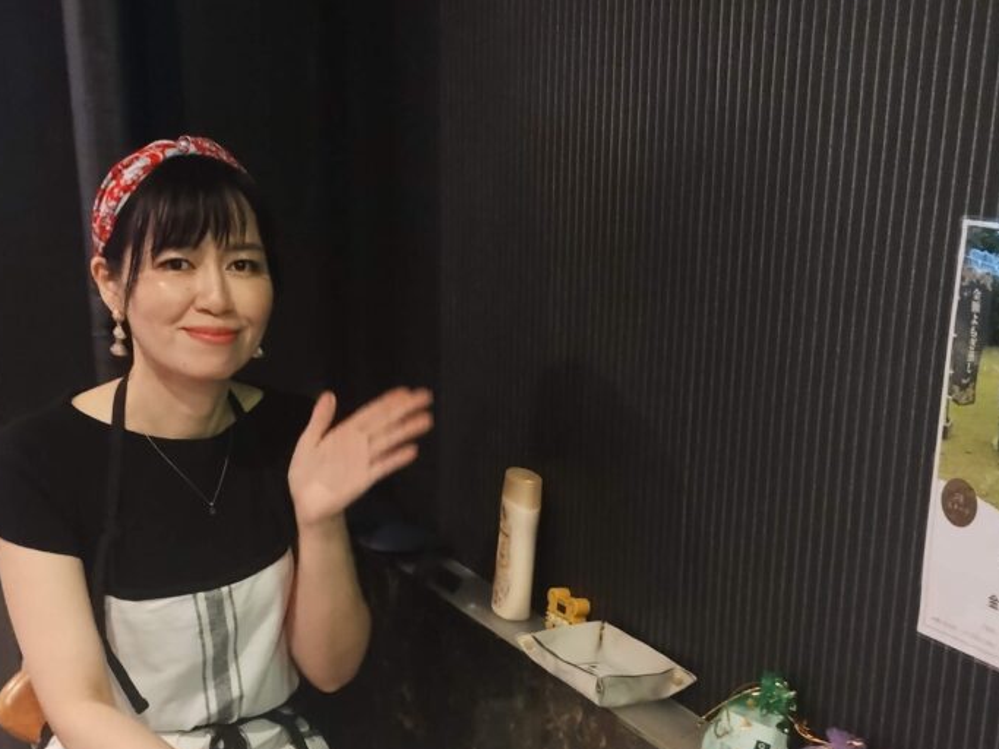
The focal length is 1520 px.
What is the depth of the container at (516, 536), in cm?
160.5
